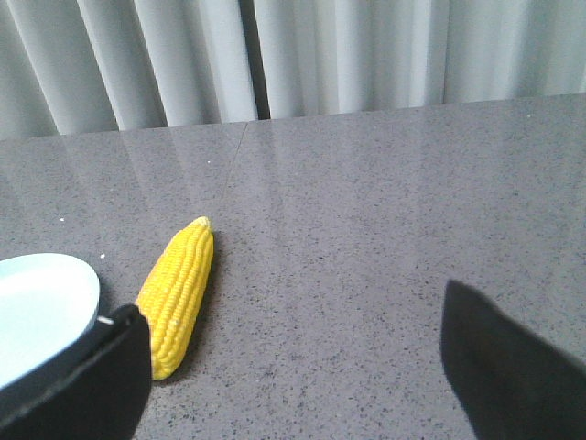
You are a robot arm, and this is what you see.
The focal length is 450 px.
Operator: Estimate the distance between the camera and the spot at (35, 159). (in centimeters) Roughly is fine. Spell it out.
Robot: Seventy-one centimetres.
Operator: Estimate the distance between the camera and the spot at (557, 322). (in centimeters) Roughly is fine. Spell it out.
Robot: Thirty-five centimetres.
Operator: Estimate the distance between the camera and the spot at (377, 280). (in centimeters) Roughly is fine. Spell it out.
Robot: Forty centimetres.
Operator: Estimate the distance between the camera and the spot at (414, 351). (in centimeters) Roughly is fine. Spell it out.
Robot: Thirty-four centimetres.
Operator: Estimate the distance between the camera and the spot at (121, 180). (in centimeters) Roughly is fine. Spell it out.
Robot: Sixty-two centimetres.
Operator: Estimate the distance between the camera and the spot at (37, 405). (in centimeters) Roughly is fine. Spell it out.
Robot: Seven centimetres.
Operator: Now find how far the spot at (121, 180) is from the spot at (557, 322). (in centimeters) Roughly is fine. Spell it out.
Robot: Fifty-three centimetres.
Operator: Find the distance between the spot at (90, 33) and the camera. (in centimeters) Roughly is fine. Spell it out.
Robot: Sixty-eight centimetres.
